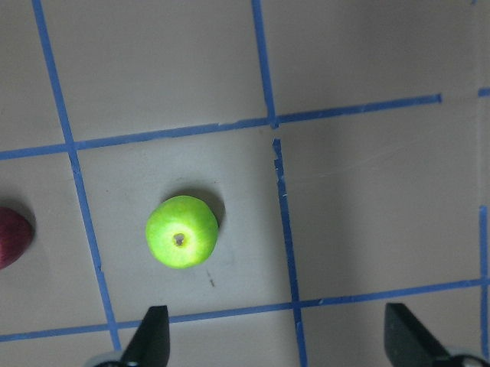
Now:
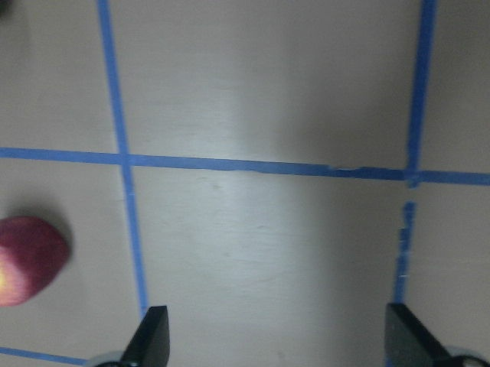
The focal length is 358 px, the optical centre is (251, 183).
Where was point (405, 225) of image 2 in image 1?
[276, 157]
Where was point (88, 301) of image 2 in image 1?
[53, 275]
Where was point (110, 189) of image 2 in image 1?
[62, 172]
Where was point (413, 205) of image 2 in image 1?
[278, 141]
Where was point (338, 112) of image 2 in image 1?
[214, 85]
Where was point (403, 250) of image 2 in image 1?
[279, 175]
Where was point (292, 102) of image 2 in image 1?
[182, 84]
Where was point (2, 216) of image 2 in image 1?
out of view
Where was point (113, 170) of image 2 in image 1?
[63, 157]
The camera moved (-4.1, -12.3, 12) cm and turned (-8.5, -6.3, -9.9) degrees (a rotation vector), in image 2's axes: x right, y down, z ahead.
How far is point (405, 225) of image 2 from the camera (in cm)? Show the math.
Match in image 1: (276, 157)
Lens distortion: small
With the camera's turn undone = (276, 157) rotated by (8.5, 6.3, 9.9) degrees = (326, 110)
Disparity in y = 110 - 225 = -115 px
Pixels from centre = 110 - 183 = -73 px
Depth = (focal length · move down - pixels from centre · move ahead) / disparity = (358 · (-12.3) - (-73) · 12) / (-115) = (-4403.4 - (-876)) / (-115) = -3527.4 / (-115) = 30.7 cm
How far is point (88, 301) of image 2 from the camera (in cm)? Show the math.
Match in image 1: (53, 275)
Lens distortion: small
With the camera's turn undone = (53, 275) rotated by (8.5, 6.3, 9.9) degrees = (97, 188)
Disparity in y = 188 - 301 = -113 px
Pixels from centre = 188 - 183 = 5 px
Depth = (focal length · move down - pixels from centre · move ahead) / disparity = (358 · (-12.3) - 5 · 12) / (-113) = (-4403.4 - 60) / (-113) = -4463.4 / (-113) = 39.5 cm
